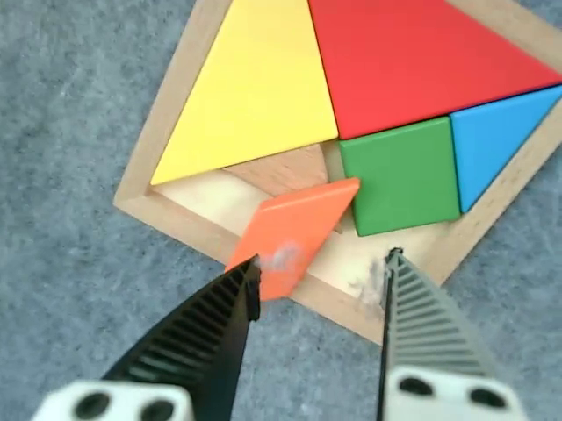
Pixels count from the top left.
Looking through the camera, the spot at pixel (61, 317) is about 175 millimetres away.
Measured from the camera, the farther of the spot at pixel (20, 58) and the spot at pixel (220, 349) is the spot at pixel (20, 58).
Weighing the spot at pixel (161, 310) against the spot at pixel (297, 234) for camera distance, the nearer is the spot at pixel (297, 234).
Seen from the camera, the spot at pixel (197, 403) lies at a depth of 75 millimetres.
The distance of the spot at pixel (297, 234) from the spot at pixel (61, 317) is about 117 millimetres.
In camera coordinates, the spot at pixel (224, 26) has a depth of 121 millimetres.
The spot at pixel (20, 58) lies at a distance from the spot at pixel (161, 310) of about 109 millimetres.
